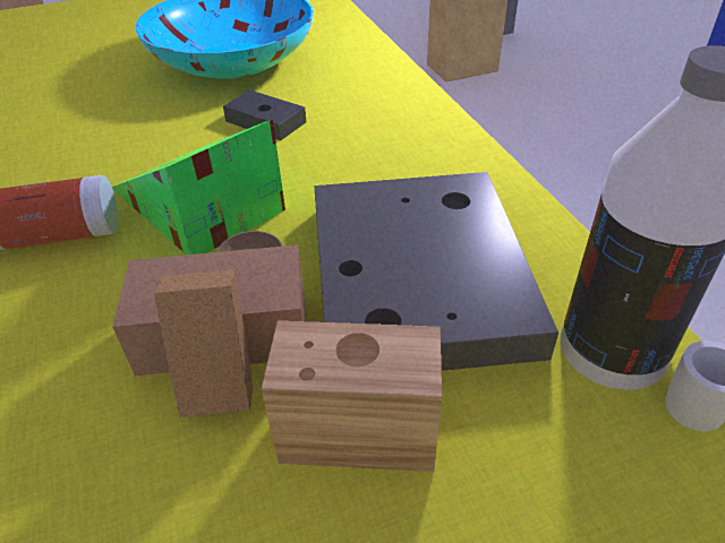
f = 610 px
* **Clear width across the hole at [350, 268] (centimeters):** 1.7
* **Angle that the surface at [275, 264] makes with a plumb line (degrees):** 90
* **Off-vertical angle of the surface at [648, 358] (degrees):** 0
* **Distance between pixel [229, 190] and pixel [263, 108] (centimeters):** 19.4
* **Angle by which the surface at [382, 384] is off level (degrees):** 0
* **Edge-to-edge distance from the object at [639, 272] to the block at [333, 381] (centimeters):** 9.7
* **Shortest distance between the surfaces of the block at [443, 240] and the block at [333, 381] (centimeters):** 1.3
